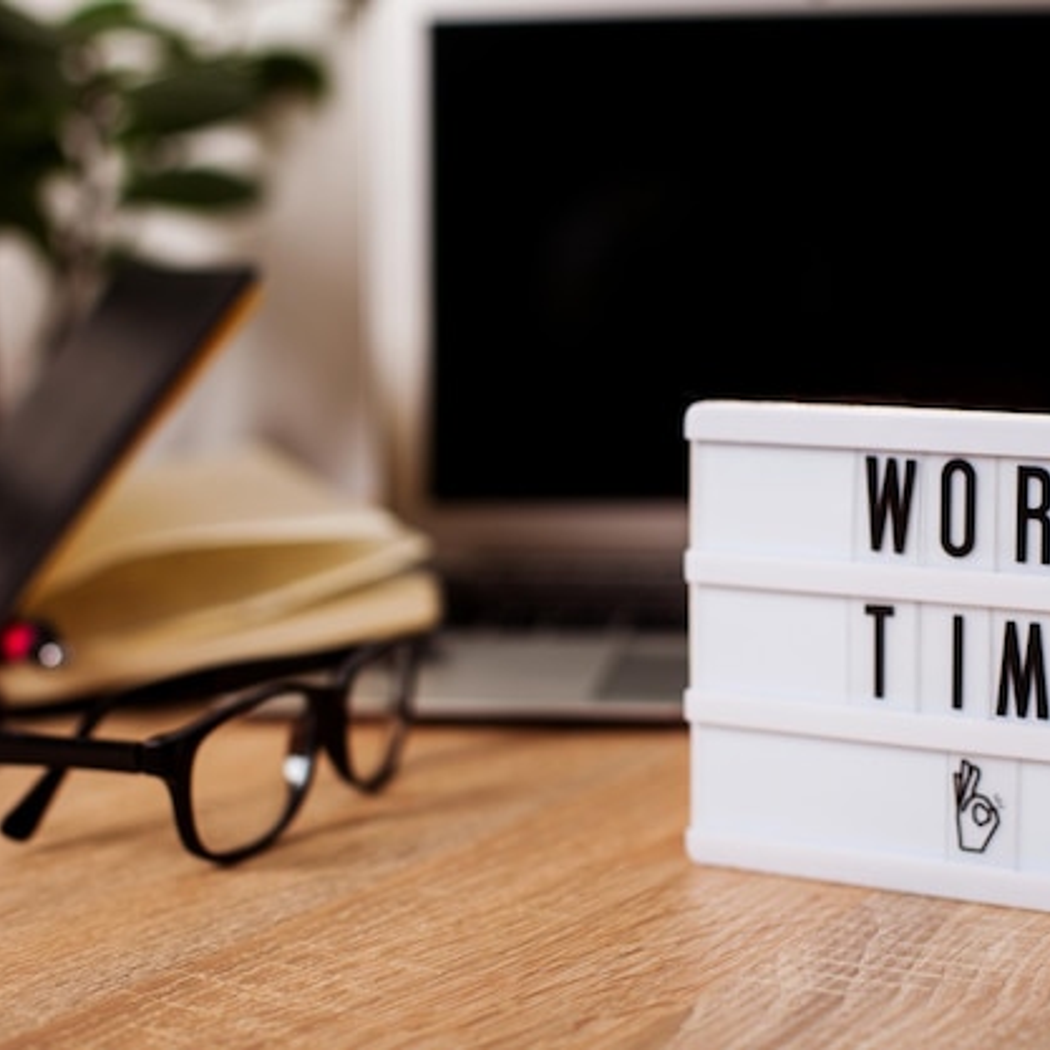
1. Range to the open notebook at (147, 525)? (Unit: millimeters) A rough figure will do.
937 millimetres
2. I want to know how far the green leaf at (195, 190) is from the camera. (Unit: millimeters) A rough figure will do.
1100 millimetres
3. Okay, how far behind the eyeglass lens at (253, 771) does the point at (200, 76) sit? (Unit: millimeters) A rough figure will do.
239 millimetres
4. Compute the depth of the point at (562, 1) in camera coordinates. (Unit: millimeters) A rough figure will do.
1009 millimetres
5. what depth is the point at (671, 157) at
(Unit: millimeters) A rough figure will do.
1009 millimetres
